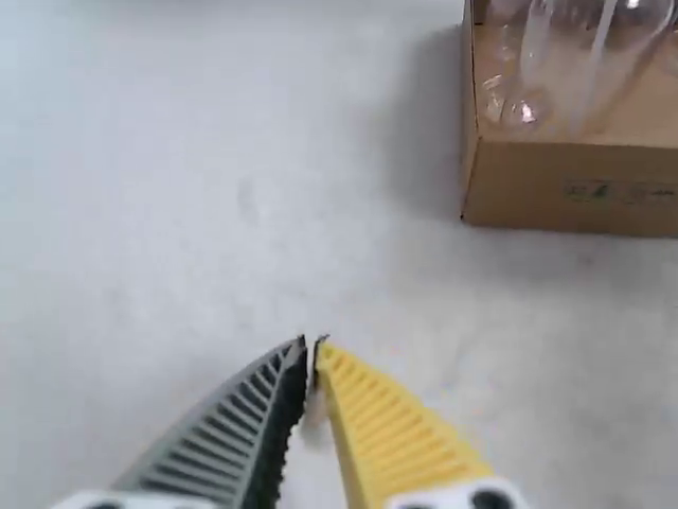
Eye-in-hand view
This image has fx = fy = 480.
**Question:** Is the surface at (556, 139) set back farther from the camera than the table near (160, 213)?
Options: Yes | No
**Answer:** No

